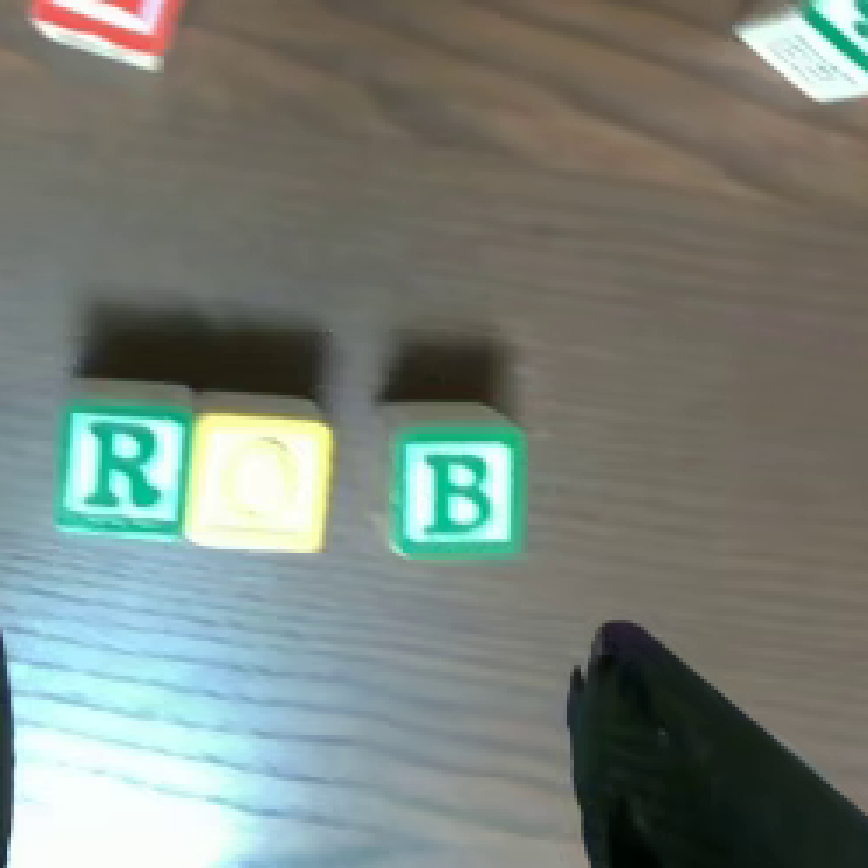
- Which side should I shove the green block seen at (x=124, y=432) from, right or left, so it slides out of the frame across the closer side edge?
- Right
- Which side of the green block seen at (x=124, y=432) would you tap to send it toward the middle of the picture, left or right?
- Left
